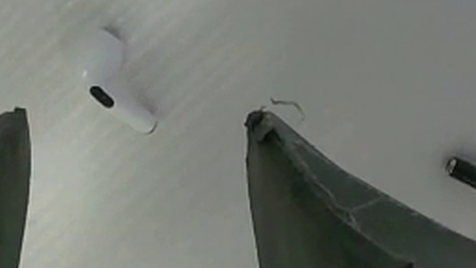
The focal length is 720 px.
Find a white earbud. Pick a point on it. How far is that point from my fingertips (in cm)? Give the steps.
Where the fingertips would meet: at (138, 125), depth: about 14.9 cm
White earbud: at (103, 52), depth: about 19.6 cm
Ahead = object depth - fingertip depth = 19.6 - 14.9 = 4.7 cm
Right of the fingertips: about -1.0 cm
Down from the fingertips: about -1.5 cm
Total distance = sqrt(ahead^2 + right^2 + down^2) = sqrt(4.7^2 + (-1.0)^2 + (-1.5)^2) = 5.0 cm
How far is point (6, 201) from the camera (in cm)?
11.9
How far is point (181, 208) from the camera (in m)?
0.21
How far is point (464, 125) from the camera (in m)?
0.20
